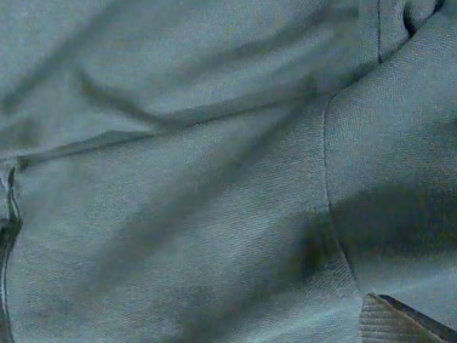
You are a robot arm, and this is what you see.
Lining the jaws up with the black cloth near (235, 137) requires a translation of 27 mm to the right and 3 mm up.
The approach depth from the fingertips to the black cloth near (235, 137) is about 112 mm.
